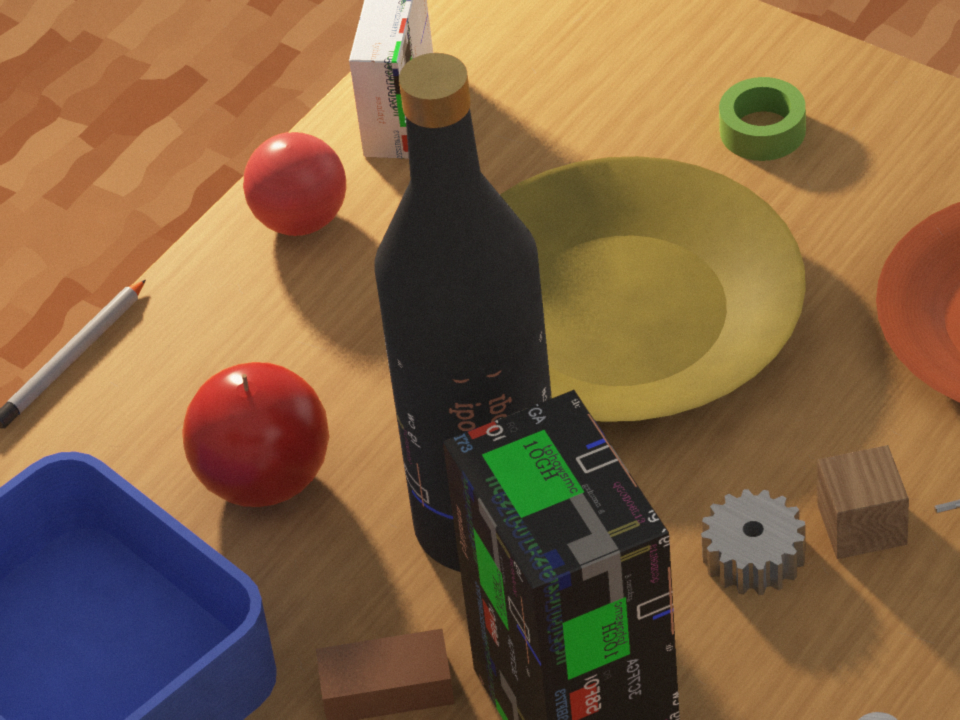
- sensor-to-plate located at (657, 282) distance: 1.67 m
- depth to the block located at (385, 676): 1.49 m
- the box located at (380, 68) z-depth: 1.71 m
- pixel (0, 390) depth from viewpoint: 2.74 m
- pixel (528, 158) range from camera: 1.75 m
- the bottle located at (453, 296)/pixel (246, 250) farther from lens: Pixel (246, 250)
